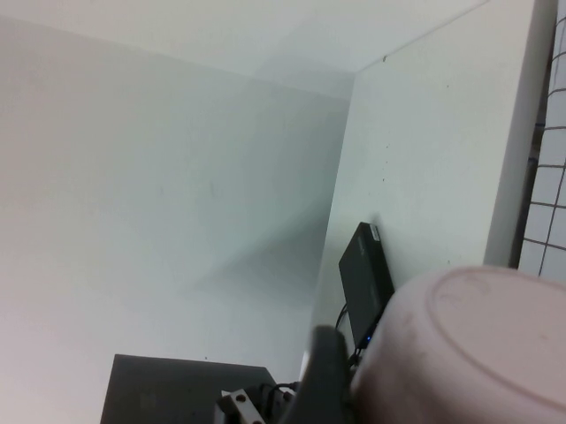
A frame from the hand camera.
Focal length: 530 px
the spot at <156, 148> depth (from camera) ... 37 inches.
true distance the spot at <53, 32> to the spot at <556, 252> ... 31 inches.
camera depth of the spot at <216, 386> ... 33 inches.
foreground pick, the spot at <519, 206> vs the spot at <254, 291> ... The spot at <519, 206>.
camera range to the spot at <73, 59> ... 35 inches.
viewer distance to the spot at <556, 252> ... 19 inches.
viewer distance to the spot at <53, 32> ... 34 inches.
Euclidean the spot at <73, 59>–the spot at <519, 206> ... 28 inches.
